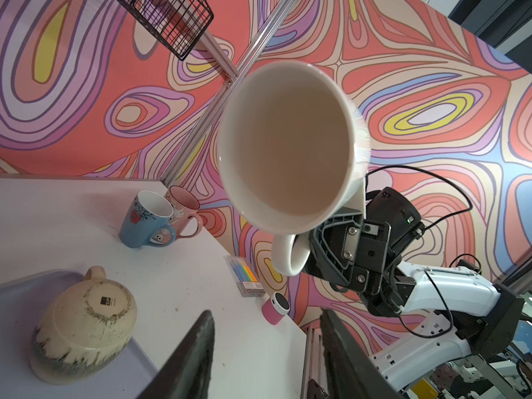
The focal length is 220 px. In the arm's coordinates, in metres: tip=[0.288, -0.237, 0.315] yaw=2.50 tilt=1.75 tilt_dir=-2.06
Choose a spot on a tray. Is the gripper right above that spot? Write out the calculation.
Tray: at (7, 380)
Spot straight below the gripper: below the picture
Error right in the picture: about -0.112 m
Error up in the picture: about 0.115 m
Picture right, in the arm's axes = (cos(yaw), sin(yaw)) = (cos(2.50), sin(2.50)) = (-0.801, 0.598)
Picture up, in the arm's axes = (-sin(yaw), cos(yaw)) = (-0.598, -0.801)
Move = error right * picture right + error up * picture up = -0.112 * (-0.801, 0.598) + 0.115 * (-0.598, -0.801) = (0.021, -0.159) m
New position = tip + move = (0.288, -0.237) + (0.021, -0.159) = (0.309, -0.396) m
Distance to move = sqrt(0.021^2 + (-0.159)^2) = 0.160 m
Lined up (within 0.02 m)? 0.160 >= 0.02, so no
